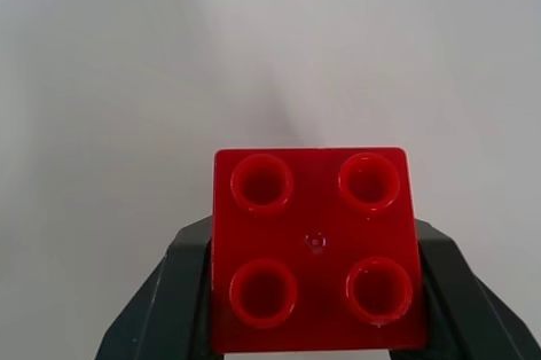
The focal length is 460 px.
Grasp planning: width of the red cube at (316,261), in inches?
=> 1.3 inches
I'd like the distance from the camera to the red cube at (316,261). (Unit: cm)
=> 7.0 centimeters
